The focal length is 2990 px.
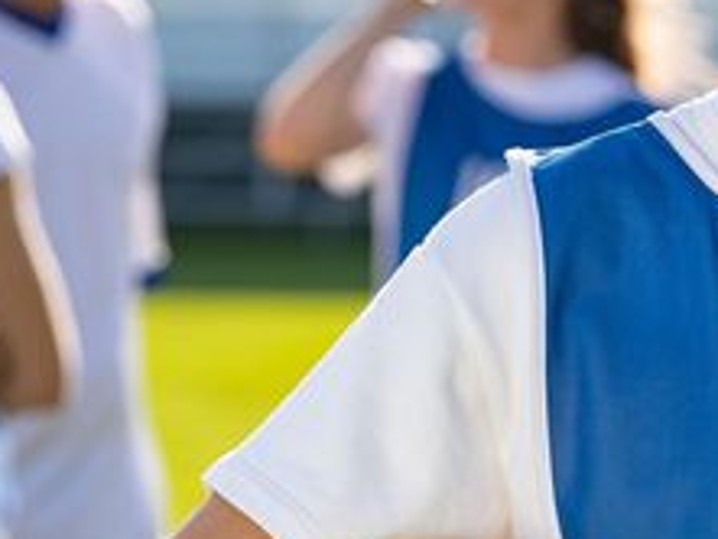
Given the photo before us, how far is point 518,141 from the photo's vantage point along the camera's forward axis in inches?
214

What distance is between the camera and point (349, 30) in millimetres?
6062

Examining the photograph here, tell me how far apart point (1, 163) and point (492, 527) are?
78.7 inches

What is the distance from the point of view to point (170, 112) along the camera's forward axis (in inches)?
1096

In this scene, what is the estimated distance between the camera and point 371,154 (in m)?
6.22

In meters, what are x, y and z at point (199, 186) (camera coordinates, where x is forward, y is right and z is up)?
(27.27, -1.44, 0.75)

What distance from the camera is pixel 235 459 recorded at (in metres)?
2.45

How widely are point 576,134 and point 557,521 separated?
3.07 metres

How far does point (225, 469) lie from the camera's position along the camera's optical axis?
2449 mm

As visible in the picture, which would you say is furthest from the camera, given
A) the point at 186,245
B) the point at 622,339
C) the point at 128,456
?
the point at 186,245

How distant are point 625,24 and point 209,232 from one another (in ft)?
67.5

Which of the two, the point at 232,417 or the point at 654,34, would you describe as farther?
the point at 232,417

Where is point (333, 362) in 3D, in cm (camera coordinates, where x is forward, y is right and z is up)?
(248, -2, -8)

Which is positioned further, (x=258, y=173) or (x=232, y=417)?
(x=258, y=173)

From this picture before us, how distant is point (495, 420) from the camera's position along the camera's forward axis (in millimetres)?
2491

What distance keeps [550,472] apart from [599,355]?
104 millimetres

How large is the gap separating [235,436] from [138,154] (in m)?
6.09

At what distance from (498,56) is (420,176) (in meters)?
0.32

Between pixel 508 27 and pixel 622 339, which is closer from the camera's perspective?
pixel 622 339

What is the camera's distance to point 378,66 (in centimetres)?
597

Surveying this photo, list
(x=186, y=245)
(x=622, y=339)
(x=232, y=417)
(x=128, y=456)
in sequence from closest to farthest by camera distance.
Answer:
1. (x=622, y=339)
2. (x=128, y=456)
3. (x=232, y=417)
4. (x=186, y=245)

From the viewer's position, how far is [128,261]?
5.48m

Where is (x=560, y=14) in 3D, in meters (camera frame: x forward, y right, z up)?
(5.70, 0.38, 0.49)
